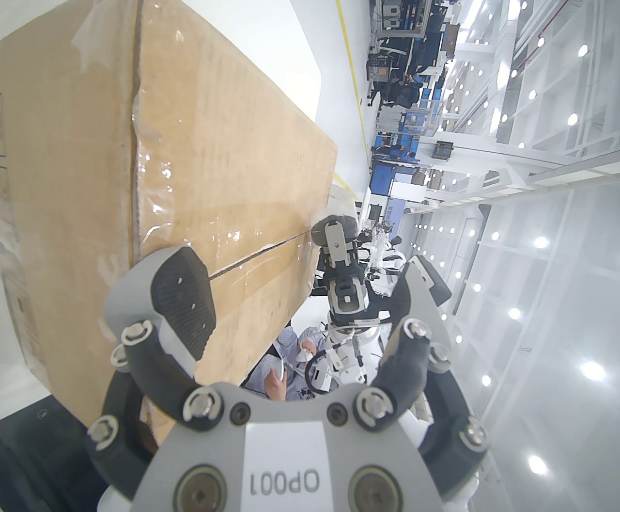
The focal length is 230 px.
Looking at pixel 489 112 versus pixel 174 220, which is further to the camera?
pixel 489 112

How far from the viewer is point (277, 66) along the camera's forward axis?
1.437 feet

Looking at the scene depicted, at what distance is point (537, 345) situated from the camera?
4386mm

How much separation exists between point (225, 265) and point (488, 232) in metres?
8.130

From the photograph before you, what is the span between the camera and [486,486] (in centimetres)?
478.1

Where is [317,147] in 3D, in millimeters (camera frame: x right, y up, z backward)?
(25, 114, -250)

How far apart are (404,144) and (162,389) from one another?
28.503 ft

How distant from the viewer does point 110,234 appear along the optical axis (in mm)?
81

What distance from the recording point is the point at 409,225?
8.010 m

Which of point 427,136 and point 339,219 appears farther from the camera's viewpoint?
point 427,136

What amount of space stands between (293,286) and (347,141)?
181.41 inches

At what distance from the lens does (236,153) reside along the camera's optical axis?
0.126 m

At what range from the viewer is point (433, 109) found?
6.221 metres

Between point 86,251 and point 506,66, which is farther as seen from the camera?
point 506,66

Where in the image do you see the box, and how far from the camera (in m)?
[217, 160], 0.112 m

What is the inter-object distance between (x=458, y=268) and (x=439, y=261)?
72.2cm

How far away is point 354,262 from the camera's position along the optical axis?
0.283m

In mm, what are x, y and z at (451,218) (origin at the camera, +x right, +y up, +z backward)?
(5262, 1138, -7618)
